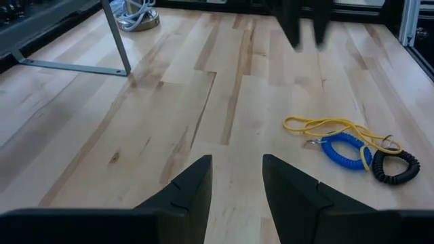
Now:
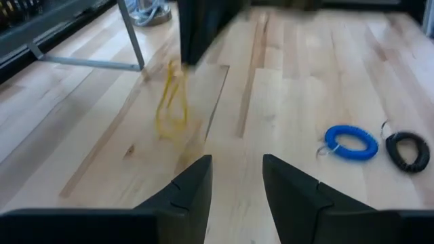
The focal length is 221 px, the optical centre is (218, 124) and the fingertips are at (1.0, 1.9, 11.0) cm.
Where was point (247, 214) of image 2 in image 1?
[232, 219]
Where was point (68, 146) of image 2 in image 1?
[50, 152]
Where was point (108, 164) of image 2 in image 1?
[92, 171]
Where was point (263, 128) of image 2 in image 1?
[249, 135]
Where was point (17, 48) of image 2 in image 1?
[1, 51]
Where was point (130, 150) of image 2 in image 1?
[115, 157]
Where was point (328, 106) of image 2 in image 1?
[312, 113]
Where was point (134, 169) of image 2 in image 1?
[119, 175]
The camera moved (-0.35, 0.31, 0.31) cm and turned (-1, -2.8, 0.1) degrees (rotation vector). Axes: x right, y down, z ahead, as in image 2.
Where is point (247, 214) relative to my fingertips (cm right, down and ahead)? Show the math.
Match in image 1: (232, 219)
Lens distortion: small
Corrected for the turn = (232, 219) rotated by (1, 2.8, -0.1) degrees = (243, 215)
Parallax in x = 243 - 247 = -4 px, too small to triangulate
Depth ~ 20.5 cm
Right of the camera = (x - centre x) * depth / focal length = (247 - 218) * 20.5 / 221 = 2.7 cm
Down from the camera = (y - centre y) * depth / focal length = (214 - 124) * 20.5 / 221 = 8.3 cm
From the fingertips = (right, down, depth) - fingertips = (2.7, 8.3, 20.5) - (1.0, 1.9, 11.0) = (1.7, 6.4, 9.5) cm
If I closed now, would that point be between the fingertips? no
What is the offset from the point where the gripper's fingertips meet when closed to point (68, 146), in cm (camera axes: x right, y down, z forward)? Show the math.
Match in image 1: (50, 152)
Lens distortion: small
Corrected for the turn = (50, 152) rotated by (1, 2.8, -0.1) degrees = (67, 147)
Parallax in x = 67 - 68 = -1 px, too small to triangulate
Depth ~ 26.7 cm
Right of the camera ~ -18.5 cm
Down from the camera ~ 2.7 cm
From the fingertips = (right, down, depth) - fingertips = (-18.5, 2.7, 26.7) - (1.0, 1.9, 11.0) = (-19.5, 0.8, 15.7) cm
If I closed now, would that point be between the fingertips? no
